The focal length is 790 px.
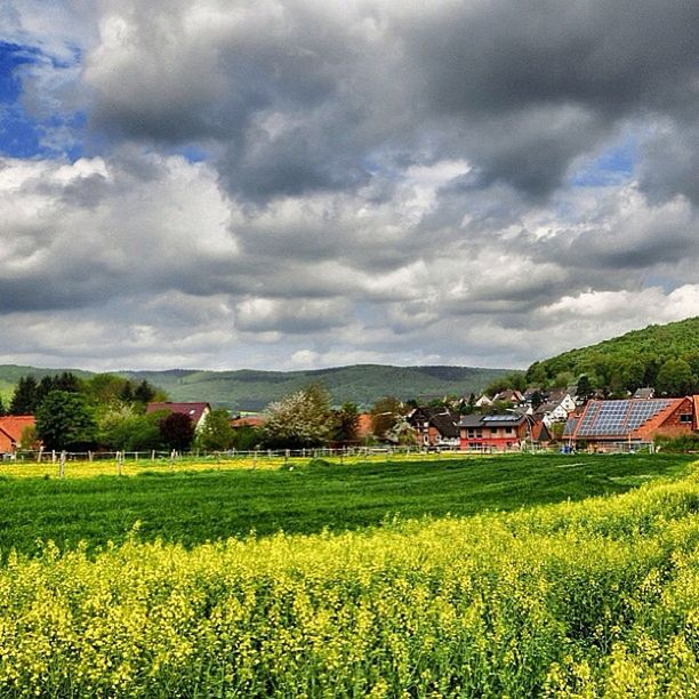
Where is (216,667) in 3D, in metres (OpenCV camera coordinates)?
(-1.41, 3.37, 8.41)

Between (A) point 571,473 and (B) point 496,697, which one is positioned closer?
(B) point 496,697

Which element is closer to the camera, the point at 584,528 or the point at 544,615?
the point at 544,615

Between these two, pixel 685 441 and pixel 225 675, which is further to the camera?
pixel 685 441

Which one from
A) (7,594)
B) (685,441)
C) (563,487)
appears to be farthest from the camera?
(685,441)

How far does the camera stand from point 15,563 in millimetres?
10648

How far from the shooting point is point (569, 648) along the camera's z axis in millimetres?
9578

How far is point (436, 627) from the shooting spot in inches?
371

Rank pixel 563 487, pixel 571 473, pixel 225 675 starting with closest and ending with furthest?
pixel 225 675
pixel 563 487
pixel 571 473

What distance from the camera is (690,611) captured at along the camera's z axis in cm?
949

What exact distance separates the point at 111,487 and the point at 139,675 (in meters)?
32.1

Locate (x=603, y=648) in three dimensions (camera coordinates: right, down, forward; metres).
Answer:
(3.37, 3.96, 10.52)

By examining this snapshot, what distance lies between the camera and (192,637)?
8430 mm

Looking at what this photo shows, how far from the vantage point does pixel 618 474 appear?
155 ft

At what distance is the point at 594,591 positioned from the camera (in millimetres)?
11609

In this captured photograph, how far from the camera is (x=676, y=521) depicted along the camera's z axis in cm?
1750

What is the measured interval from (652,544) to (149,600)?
8.55 m

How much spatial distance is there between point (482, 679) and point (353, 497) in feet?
87.4

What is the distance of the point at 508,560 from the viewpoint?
38.1 feet

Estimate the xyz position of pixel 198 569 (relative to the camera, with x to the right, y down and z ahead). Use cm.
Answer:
(-208, 302, 1090)

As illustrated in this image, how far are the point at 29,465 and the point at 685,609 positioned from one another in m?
61.1

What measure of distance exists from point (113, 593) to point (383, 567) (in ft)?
11.8

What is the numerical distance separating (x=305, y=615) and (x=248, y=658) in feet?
4.49
